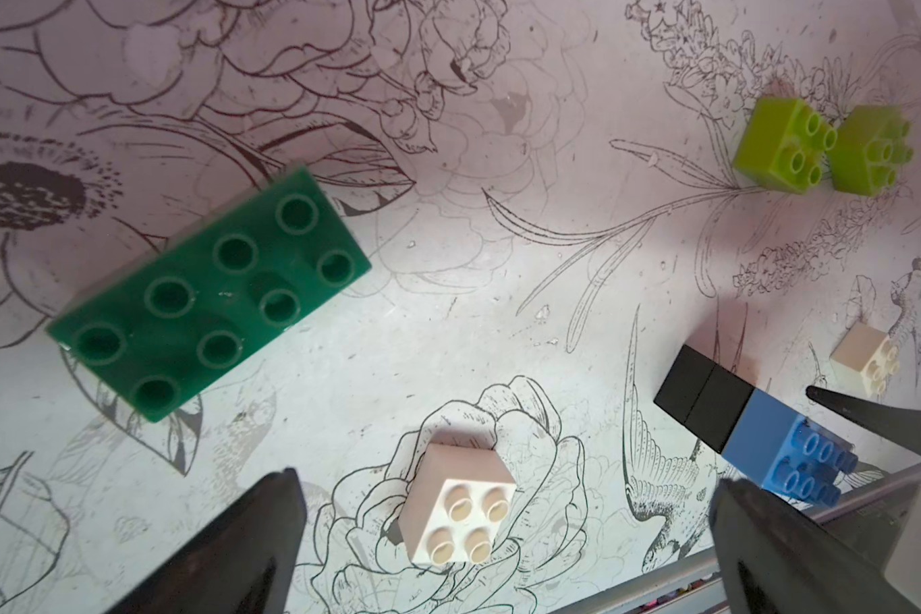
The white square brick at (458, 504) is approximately 0.04 m in width.
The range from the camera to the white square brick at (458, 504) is 0.16 m.
